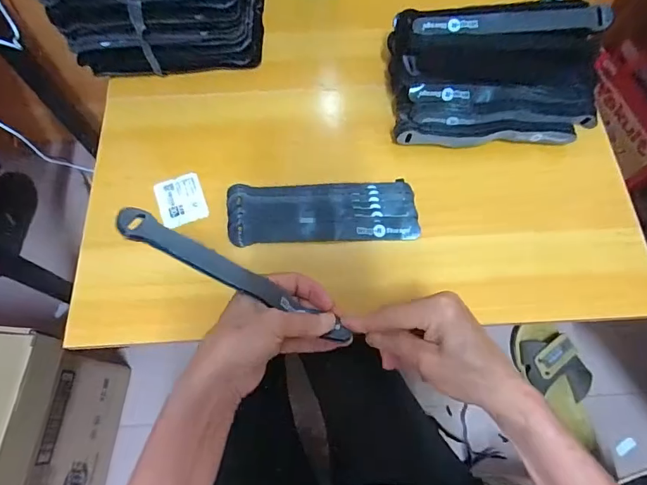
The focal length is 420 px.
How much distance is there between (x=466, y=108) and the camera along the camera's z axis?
0.47 m

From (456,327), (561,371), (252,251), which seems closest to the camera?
(456,327)

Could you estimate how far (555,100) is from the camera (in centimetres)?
45.9

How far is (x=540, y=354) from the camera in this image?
0.83 m

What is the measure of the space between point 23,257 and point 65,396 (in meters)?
0.54

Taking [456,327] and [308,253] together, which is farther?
[308,253]

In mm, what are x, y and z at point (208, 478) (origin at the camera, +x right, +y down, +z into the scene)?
(-80, 163, 292)

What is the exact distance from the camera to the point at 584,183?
476mm

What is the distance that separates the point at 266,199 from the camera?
0.46 metres

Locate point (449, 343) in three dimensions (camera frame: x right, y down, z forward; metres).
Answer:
(0.087, 0.070, 0.292)

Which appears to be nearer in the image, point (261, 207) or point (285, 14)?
point (261, 207)

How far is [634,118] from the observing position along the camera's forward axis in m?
0.82

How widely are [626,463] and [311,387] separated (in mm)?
690

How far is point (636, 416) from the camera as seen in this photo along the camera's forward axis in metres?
0.86

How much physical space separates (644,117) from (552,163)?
0.48 metres

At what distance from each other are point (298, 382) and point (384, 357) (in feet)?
0.76

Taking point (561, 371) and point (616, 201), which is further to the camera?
point (561, 371)

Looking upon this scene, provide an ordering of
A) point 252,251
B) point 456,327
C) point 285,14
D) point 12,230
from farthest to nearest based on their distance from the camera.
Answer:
point 12,230 → point 285,14 → point 252,251 → point 456,327

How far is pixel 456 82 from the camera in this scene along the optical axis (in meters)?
0.46

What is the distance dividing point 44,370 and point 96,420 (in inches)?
8.82

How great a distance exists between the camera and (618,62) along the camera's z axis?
812 millimetres

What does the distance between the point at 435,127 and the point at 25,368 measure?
0.59 meters

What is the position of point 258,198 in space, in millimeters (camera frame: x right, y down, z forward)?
(-70, -48, 455)
